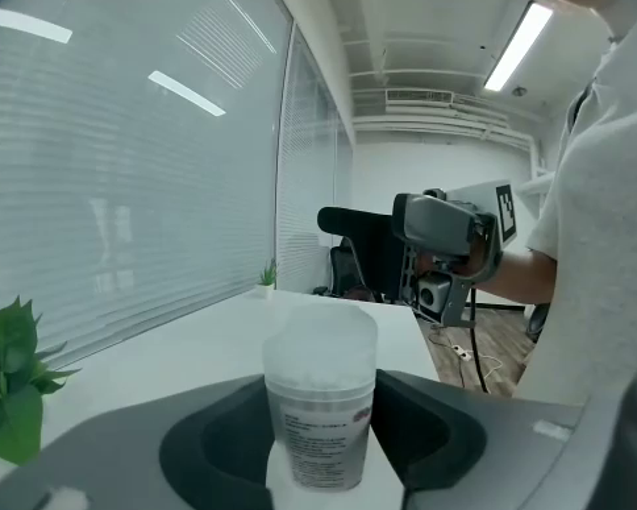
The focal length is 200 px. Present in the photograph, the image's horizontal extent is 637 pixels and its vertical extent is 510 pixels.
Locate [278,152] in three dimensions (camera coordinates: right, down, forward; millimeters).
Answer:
(-180, -463, 847)

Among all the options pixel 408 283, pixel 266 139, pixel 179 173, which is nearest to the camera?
pixel 408 283

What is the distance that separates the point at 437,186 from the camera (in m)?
2.54

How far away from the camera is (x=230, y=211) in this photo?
0.63 meters

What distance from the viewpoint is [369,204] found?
279.1 cm

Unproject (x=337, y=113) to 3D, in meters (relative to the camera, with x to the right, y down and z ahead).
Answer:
(0.175, -1.381, 1.749)

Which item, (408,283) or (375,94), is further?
(375,94)

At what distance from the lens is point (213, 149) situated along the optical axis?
0.53m

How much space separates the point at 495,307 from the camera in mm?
2563

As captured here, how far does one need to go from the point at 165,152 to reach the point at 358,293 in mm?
1243

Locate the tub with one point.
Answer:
(319, 401)

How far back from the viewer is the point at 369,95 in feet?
7.85

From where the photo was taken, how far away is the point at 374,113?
251.3 cm

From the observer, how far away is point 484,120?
1.89 meters

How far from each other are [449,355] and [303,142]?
7.039 ft

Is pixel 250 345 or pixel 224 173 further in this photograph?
pixel 224 173

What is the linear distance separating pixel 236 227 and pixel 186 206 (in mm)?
205

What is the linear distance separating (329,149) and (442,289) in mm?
1709
